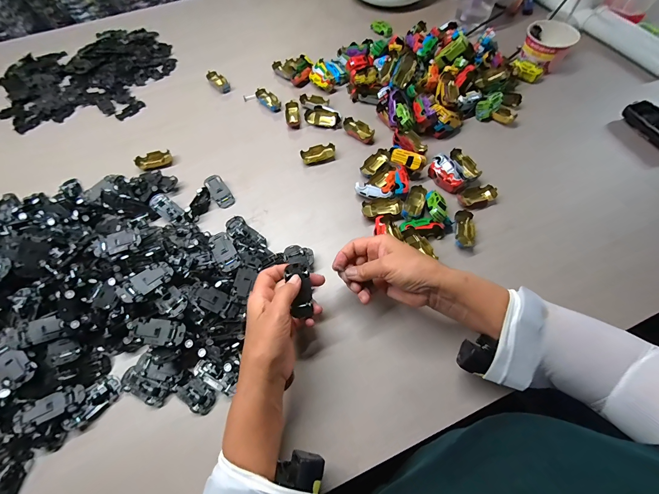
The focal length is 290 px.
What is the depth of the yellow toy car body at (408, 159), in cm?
50.3
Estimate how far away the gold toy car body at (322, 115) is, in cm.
57.9
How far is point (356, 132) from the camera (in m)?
0.55
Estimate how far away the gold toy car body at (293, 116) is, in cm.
59.4
